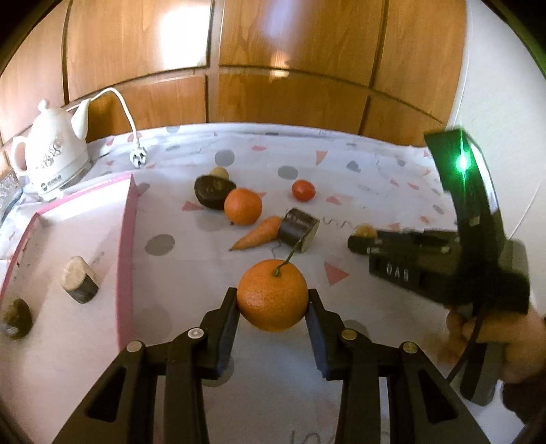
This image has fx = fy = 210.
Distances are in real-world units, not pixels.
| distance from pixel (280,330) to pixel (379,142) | 57.9 cm. |
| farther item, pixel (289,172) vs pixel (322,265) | Pixel (289,172). |
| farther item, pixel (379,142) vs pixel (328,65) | Pixel (379,142). |
